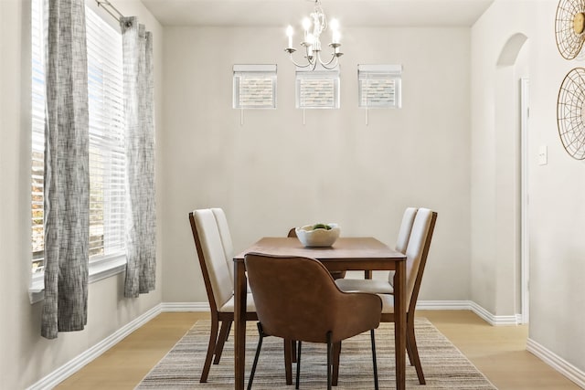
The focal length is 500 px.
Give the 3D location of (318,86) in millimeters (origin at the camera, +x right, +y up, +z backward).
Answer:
(251, 1047, -4812)

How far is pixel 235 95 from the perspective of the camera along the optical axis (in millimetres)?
4805

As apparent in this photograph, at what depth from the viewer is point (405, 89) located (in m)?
4.80

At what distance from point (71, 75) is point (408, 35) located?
10.7 ft

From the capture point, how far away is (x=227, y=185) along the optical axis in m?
4.80

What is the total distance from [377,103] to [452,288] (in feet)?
6.27

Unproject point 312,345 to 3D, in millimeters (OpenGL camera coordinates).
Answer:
(140, -1076, -3568)

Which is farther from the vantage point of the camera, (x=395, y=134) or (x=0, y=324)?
(x=395, y=134)

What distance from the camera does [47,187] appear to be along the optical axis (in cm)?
254

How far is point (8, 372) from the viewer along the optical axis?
7.70 ft

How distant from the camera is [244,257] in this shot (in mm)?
2277

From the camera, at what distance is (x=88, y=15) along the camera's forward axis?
3320 mm

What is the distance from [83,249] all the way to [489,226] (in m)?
3.25

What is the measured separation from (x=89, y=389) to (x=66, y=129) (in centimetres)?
143

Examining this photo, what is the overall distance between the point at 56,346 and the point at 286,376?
1.30 meters

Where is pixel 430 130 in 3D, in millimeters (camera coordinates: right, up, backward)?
(1319, 622, -4793)

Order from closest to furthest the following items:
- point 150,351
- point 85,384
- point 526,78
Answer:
1. point 85,384
2. point 150,351
3. point 526,78

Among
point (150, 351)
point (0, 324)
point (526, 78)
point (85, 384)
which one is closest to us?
point (0, 324)

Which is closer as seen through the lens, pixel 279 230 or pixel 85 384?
pixel 85 384

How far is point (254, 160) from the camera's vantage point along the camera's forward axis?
4797mm

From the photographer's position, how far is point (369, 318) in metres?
2.39

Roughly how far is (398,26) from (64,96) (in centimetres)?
327

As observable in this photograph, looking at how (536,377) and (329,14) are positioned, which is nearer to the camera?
(536,377)
